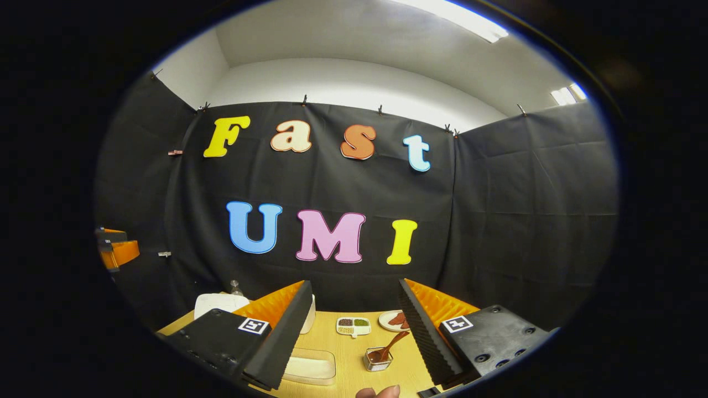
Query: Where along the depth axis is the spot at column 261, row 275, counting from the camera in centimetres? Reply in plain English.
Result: It's about 81.1 centimetres away.
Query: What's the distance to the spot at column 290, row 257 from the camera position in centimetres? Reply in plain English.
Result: Estimated at 85.3 centimetres.
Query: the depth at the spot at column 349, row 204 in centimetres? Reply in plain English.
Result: Close to 93.4 centimetres.
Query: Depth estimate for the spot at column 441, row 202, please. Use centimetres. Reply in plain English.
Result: About 103.6 centimetres.
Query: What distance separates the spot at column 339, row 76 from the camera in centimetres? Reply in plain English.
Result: I'd say 119.1 centimetres.
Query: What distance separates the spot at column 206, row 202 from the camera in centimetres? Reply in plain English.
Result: It's 73.6 centimetres away.
